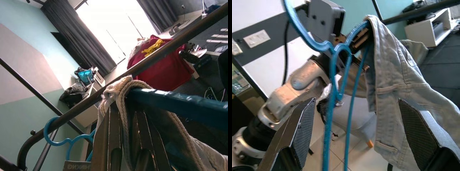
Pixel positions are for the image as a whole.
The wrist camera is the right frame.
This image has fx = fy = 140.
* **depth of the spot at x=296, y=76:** 22.3 cm
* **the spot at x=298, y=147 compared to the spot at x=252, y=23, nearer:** the spot at x=298, y=147
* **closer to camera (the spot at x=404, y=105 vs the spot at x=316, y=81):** the spot at x=404, y=105
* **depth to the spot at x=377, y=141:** 26.2 cm
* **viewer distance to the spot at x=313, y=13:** 19.8 cm
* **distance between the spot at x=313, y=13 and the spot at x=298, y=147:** 18.2 cm
